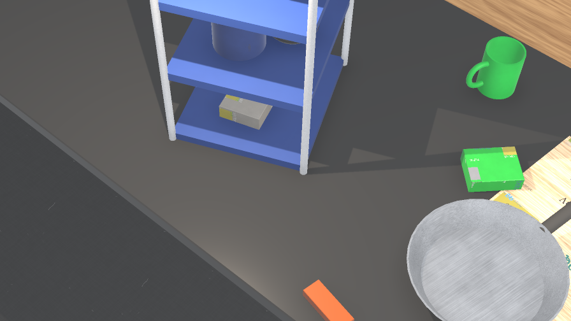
> Can you tell how far the box at pixel [492, 169] is from the camera?
[a] 11 ft
[b] 18 ft
[c] 5 ft
[d] 7 ft
[c]
> Find the distance between the mug at pixel [496, 73] and the camera.
[a] 8 ft
[b] 3 ft
[c] 5 ft
[c]
> From where this photo was taken, how far away is pixel [511, 185]?
[a] 3 ft
[b] 2 ft
[c] 5 ft
[d] 7 ft
[c]
> i need the depth for the pan at pixel [489, 263]
[a] 3 ft
[b] 4 ft
[c] 2 ft
[b]
> Give me the range from the camera to pixel [417, 225].
[a] 3 ft
[b] 2 ft
[c] 5 ft
[c]
> Where along the depth axis is pixel [501, 79], counting from the camera?
[a] 8 ft
[b] 5 ft
[b]
> Pixel [307, 71] and pixel [248, 108]: which one is nearer to the camera?
[a] pixel [307, 71]
[b] pixel [248, 108]
[a]
